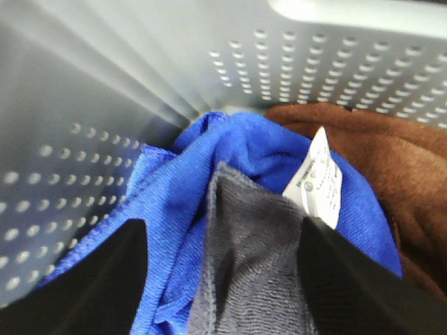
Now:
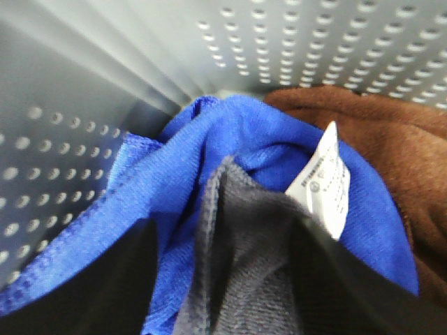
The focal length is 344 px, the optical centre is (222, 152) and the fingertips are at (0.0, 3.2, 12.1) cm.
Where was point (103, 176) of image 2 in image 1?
[124, 183]
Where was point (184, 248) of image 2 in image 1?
[197, 244]
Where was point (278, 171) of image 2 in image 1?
[278, 177]
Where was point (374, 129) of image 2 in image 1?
[362, 140]
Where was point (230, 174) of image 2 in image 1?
[232, 178]
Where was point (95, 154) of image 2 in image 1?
[118, 163]
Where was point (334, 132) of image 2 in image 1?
[324, 138]
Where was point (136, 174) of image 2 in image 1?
[155, 180]
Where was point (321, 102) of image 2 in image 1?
[316, 117]
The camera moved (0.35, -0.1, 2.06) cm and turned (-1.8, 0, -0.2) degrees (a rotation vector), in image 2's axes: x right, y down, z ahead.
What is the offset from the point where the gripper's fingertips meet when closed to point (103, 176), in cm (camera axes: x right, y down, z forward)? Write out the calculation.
Same point in image 1: (124, 183)
Lens distortion: small
Without the rotation = (124, 183) rotated by (1.8, 0, 0.2) degrees = (124, 172)
Parallax in x = 124 - 103 = 21 px
Pixels from centre = 124 - 222 = -98 px
Depth = (focal length · move right - pixels from centre · move ahead) / parallax = (344 · 0.35 - (-98) · 2.06) / 21 = (120.4 - (-201.88)) / 21 = 322.28 / 21 = 15.3 cm
Right of the camera = (x - centre x) · depth / focal length = (103 - 222) · 15.3 / 344 = -5.3 cm
Down from the camera = (y - centre y) · depth / focal length = (176 - 152) · 15.3 / 344 = 1.1 cm
From the fingertips = (right, down, depth) - fingertips = (-5.3, 1.1, 15.3) - (0.0, 3.2, 12.1) = (-5.3, -2.1, 3.2) cm
Between the fingers? no
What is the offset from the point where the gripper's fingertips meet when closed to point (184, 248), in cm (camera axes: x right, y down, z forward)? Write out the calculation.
Same point in image 1: (197, 244)
Lens distortion: small
Without the rotation = (197, 244) rotated by (1.8, 0, 0.2) degrees = (197, 232)
Parallax in y = 232 - 248 = -16 px
Pixels from centre = 232 - 152 = 80 px
Depth = (focal length · move down - pixels from centre · move ahead) / parallax = (344 · (-0.1) - 80 · 2.06) / (-16) = (-34.4 - 164.8) / (-16) = -199.2 / (-16) = 12.4 cm
Right of the camera = (x - centre x) · depth / focal length = (184 - 222) · 12.4 / 344 = -1.4 cm
Down from the camera = (y - centre y) · depth / focal length = (248 - 152) · 12.4 / 344 = 3.5 cm
From the fingertips = (right, down, depth) - fingertips = (-1.4, 3.5, 12.4) - (0.0, 3.2, 12.1) = (-1.4, 0.3, 0.3) cm
Between the fingers? yes
